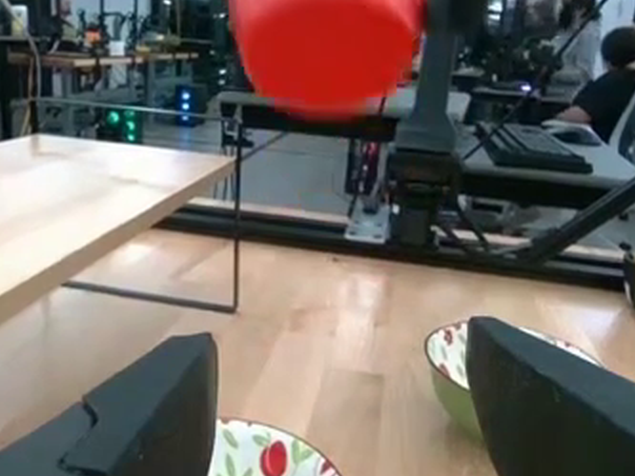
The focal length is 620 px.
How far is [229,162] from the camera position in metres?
0.519

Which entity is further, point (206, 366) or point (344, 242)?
point (344, 242)

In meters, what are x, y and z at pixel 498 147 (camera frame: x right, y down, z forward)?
(0.318, -0.161, 1.113)

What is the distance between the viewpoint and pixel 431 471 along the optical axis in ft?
1.266

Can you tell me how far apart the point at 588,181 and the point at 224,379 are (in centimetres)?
80.7

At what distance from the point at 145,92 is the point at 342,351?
4.794 m

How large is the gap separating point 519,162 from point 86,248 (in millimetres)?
921

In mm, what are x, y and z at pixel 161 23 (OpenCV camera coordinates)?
(-1254, -1714, 4839)

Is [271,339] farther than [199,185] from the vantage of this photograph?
Yes

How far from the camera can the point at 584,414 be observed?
7.3 cm

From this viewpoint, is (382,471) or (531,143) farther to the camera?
(531,143)

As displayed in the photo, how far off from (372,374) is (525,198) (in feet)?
2.282

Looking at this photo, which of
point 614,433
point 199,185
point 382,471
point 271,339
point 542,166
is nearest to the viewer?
point 614,433

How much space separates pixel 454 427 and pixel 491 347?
0.361 meters

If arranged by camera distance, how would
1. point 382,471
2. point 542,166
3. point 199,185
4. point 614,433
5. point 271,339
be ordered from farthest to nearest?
point 542,166
point 271,339
point 199,185
point 382,471
point 614,433

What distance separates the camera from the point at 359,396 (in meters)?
0.458

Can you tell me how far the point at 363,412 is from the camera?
0.443 metres

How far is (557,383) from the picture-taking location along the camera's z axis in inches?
3.13

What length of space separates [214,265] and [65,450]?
630 millimetres

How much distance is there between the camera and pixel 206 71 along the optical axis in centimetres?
502.7

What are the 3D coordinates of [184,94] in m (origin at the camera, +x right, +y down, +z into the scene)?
(-1.106, -1.186, 5.017)

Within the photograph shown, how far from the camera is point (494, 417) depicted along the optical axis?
0.316ft

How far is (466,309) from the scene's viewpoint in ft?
2.082
